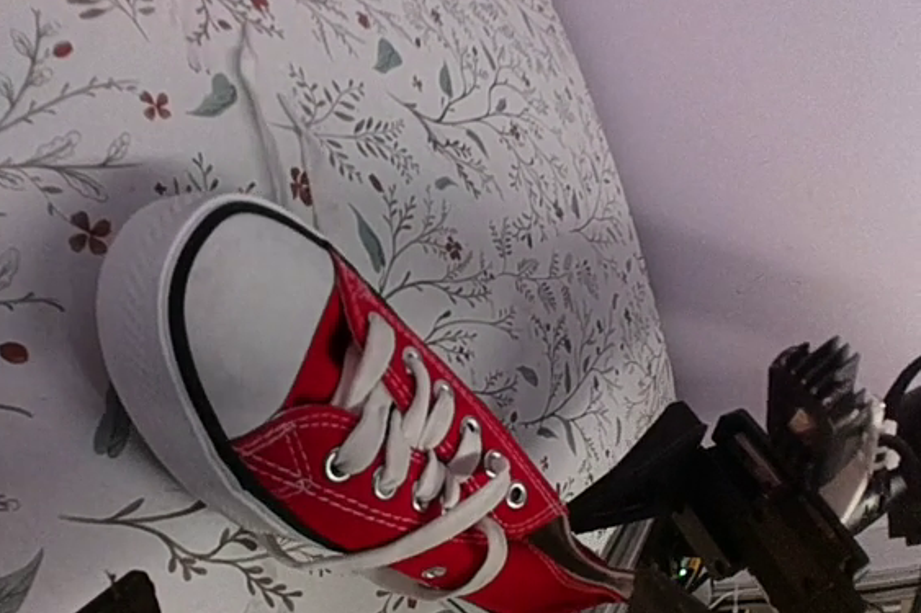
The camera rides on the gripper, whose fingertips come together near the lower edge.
How would you describe where the shoe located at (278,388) is, relative to the fingers, on all three gripper axes?
Answer:
Left by 3 cm, up by 2 cm, forward by 5 cm.
